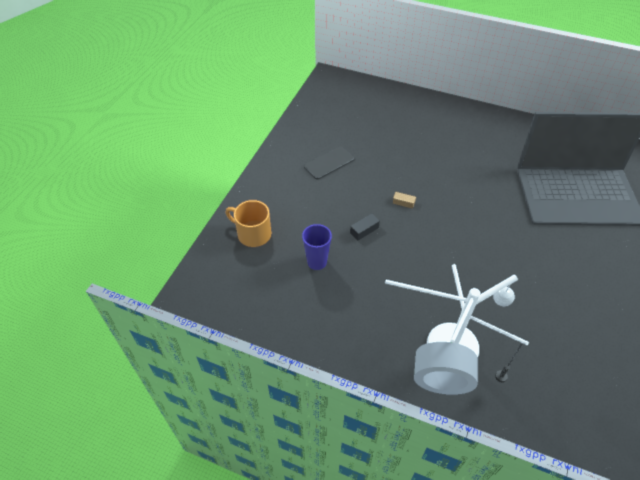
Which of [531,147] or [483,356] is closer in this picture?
[483,356]

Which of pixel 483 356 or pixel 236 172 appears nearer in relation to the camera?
pixel 483 356

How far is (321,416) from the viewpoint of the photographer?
3.568ft

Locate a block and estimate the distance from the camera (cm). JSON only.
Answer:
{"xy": [404, 200], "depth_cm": 148.4}

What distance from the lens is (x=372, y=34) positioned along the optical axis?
1750 millimetres

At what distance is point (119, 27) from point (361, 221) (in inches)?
107.99

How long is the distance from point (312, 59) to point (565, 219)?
2152 millimetres

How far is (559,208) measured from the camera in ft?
4.85

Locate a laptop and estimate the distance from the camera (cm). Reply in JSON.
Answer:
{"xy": [579, 169], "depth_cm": 157.0}

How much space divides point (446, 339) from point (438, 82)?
92.5 cm

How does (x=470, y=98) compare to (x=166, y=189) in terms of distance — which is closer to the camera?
(x=470, y=98)

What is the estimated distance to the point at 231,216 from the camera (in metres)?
1.44

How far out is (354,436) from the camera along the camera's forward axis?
3.611 feet

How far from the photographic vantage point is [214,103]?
2978mm

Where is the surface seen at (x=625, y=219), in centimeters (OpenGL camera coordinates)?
(80.8, 5.4, -145.6)

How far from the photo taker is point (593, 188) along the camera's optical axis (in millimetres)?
1524

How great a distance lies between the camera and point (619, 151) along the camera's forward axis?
4.997 feet

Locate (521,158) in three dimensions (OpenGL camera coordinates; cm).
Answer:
(56.6, 22.9, -154.5)

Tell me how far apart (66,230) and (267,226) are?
4.729ft
